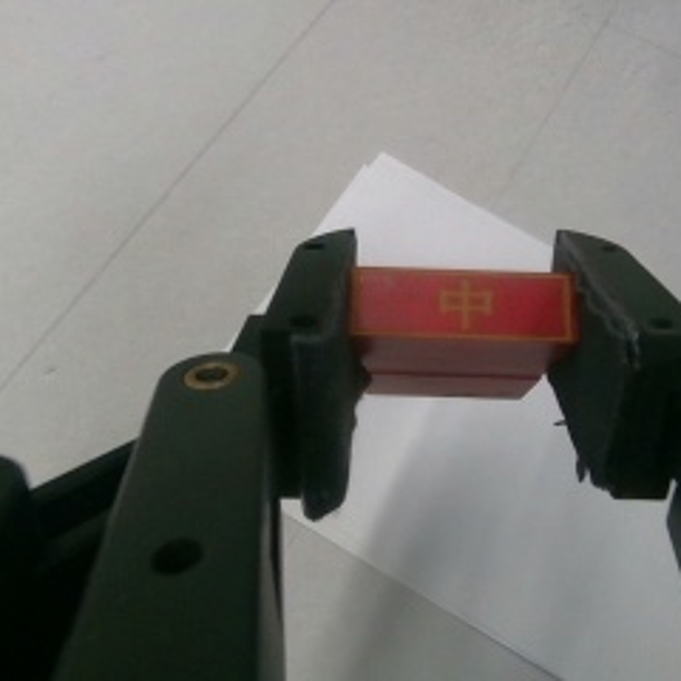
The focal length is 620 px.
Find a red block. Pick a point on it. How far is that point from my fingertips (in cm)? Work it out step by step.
Where the fingertips would meet: at (438, 314), depth ≈ 10.8 cm
Red block: at (463, 333), depth ≈ 8.5 cm
Ahead = object depth - fingertip depth = 8.5 - 10.8 = -2.3 cm
Right of the fingertips ≈ 0.3 cm
Down from the fingertips ≈ 0.4 cm
Straight-line distance = √(ahead² + right² + down²) = √((-2.3)² + 0.3² + 0.4²) = 2.4 cm
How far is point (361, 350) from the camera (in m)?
0.091
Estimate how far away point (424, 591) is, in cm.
15.6
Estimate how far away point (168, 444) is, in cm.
6.3
